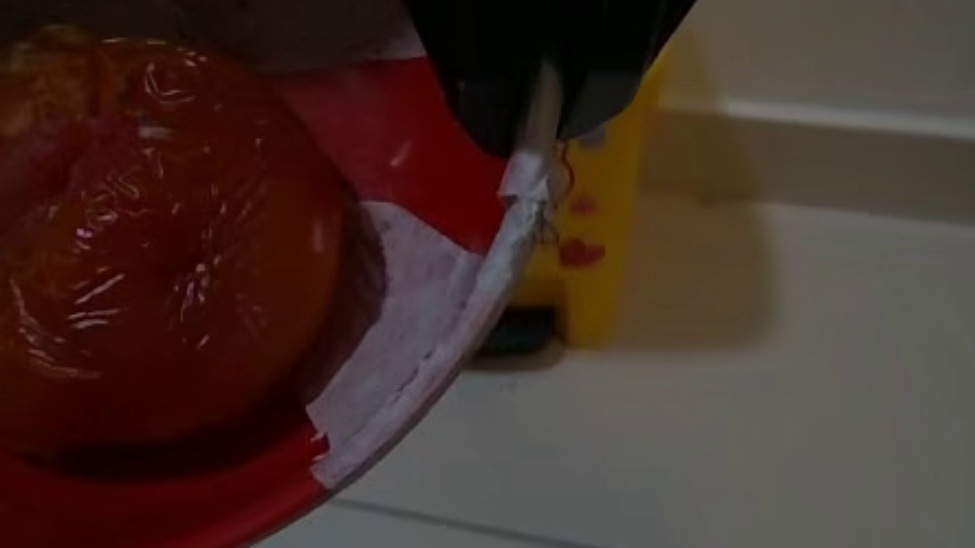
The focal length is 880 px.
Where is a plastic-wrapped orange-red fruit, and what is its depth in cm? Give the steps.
Location: (117, 243)
Opposite edges: (81, 450), (142, 41)
Span in pixels = √((142 − 81)² + (450 − 41)²) = 414 px
Actual span ≈ 6.5 cm
Distance = focal length × actual span / span in pixels = 880 × 6.5 / 414 = 13.8 cm
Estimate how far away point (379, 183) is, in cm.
15.1
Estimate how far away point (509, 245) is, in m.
0.088
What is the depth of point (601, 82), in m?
0.084
